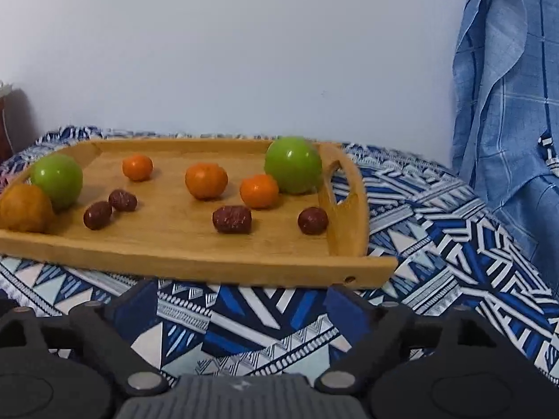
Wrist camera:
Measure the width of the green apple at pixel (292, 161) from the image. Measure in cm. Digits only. 5.5
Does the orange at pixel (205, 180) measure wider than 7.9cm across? no
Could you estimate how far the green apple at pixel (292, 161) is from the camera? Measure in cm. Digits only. 30.7
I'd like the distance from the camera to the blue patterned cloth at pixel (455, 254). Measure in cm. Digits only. 25.9
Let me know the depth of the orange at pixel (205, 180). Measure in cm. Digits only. 30.3
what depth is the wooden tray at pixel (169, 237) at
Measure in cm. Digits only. 26.6
